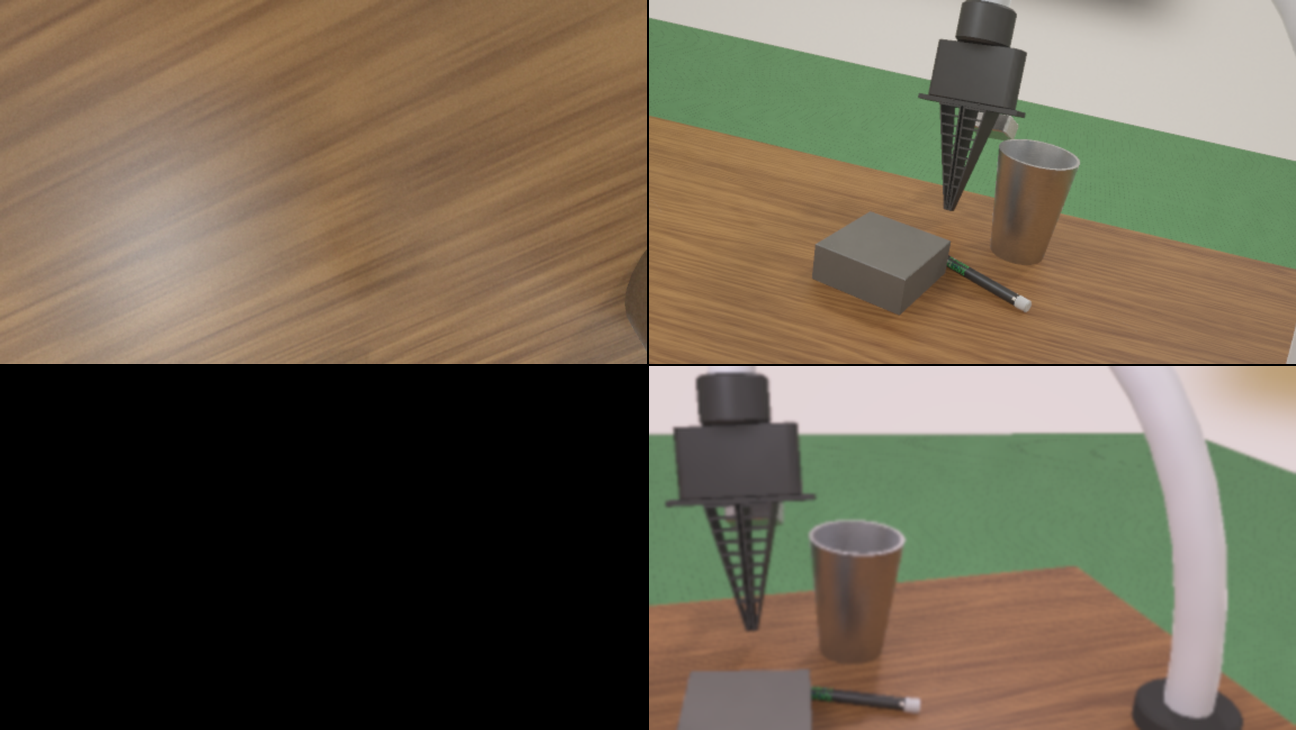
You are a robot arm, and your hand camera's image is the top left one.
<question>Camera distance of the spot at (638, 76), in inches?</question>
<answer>3.7 inches from the camera.</answer>
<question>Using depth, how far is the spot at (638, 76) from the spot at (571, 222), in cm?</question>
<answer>Roughly 3.1 centimetres.</answer>
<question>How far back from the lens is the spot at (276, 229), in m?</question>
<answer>The spot at (276, 229) sits about 0.102 metres away.</answer>
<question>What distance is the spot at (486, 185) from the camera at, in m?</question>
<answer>Depth: 0.103 metres.</answer>
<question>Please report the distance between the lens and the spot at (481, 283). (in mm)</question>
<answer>Approximately 119 millimetres.</answer>
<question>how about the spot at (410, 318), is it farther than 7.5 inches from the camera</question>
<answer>no</answer>
